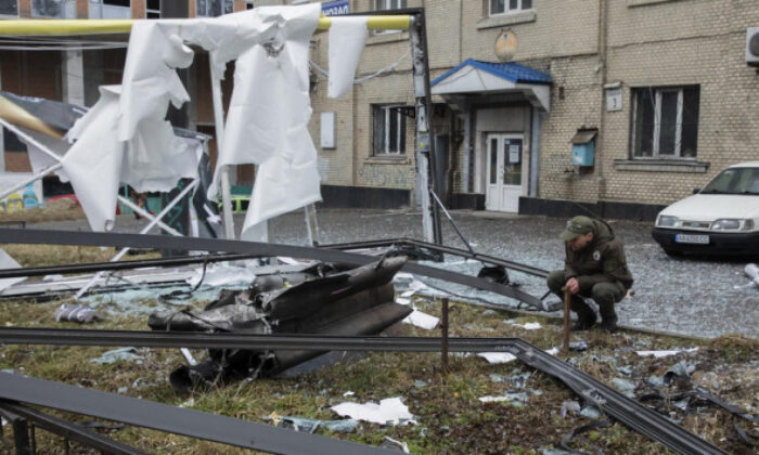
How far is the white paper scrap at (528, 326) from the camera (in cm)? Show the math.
Edge pixels: (512, 326), (542, 326)
Real size ≈ 26.9 cm
Size in the image = 542 − 512 = 30 px
Focal length ≈ 690 px
Distance = focal length × real size ÷ size in the image = 690 × 26.9 ÷ 30 = 618.7 cm
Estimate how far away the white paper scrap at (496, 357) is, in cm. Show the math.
Edge pixels: (478, 356), (515, 356)
Real size ≈ 27.4 cm
Size in the image = 515 − 478 = 37 px
Distance = focal length × real size ÷ size in the image = 690 × 27.4 ÷ 37 = 511.0 cm
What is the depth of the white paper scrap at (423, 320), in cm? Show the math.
Edge pixels: (408, 315), (438, 325)
Real size ≈ 28.8 cm
Size in the image = √((438 − 408)² + (325 − 315)²) = 32 px
Distance = focal length × real size ÷ size in the image = 690 × 28.8 ÷ 32 = 621.0 cm
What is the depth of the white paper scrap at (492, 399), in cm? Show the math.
Edge pixels: (478, 399), (510, 398)
Real size ≈ 20.4 cm
Size in the image = √((510 − 478)² + (399 − 398)²) = 32 px
Distance = focal length × real size ÷ size in the image = 690 × 20.4 ÷ 32 = 439.9 cm
